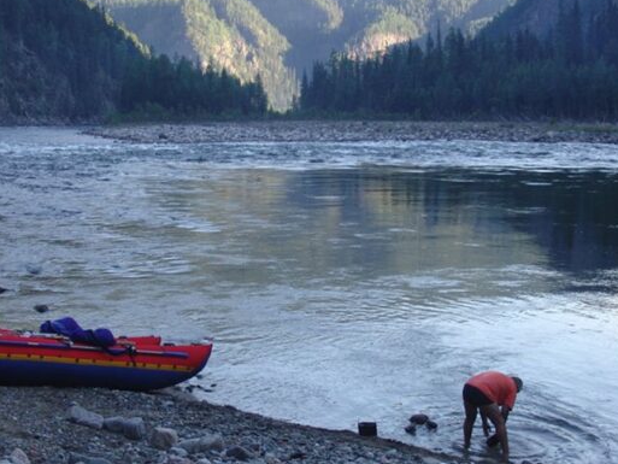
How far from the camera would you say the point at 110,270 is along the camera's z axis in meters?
21.9

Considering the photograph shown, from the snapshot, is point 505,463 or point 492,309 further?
point 492,309

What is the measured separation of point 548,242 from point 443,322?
10.6m

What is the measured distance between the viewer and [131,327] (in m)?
16.8

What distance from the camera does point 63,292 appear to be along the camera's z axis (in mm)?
19377

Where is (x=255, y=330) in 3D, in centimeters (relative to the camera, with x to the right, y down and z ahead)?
(-98, 183, 1693)

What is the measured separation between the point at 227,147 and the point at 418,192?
3853cm

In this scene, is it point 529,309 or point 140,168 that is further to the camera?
point 140,168

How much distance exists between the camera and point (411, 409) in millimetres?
12927

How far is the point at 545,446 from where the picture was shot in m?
11.6

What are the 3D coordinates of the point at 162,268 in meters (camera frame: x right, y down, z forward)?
(-3.61, 0.89, 22.48)

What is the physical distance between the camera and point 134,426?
34.8 feet

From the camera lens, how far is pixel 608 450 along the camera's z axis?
11.5 meters

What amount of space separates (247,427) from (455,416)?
3.04 m

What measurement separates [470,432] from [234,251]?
14497 mm

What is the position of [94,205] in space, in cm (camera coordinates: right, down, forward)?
(-813, -101, 3464)

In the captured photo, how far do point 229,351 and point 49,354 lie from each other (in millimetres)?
3770

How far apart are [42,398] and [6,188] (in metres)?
29.9

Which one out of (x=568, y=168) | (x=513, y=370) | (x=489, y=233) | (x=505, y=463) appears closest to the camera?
(x=505, y=463)

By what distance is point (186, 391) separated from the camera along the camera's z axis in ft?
43.9

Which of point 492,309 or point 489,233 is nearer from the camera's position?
point 492,309

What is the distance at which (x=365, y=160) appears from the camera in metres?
59.9

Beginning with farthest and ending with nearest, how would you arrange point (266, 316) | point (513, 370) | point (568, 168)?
1. point (568, 168)
2. point (266, 316)
3. point (513, 370)
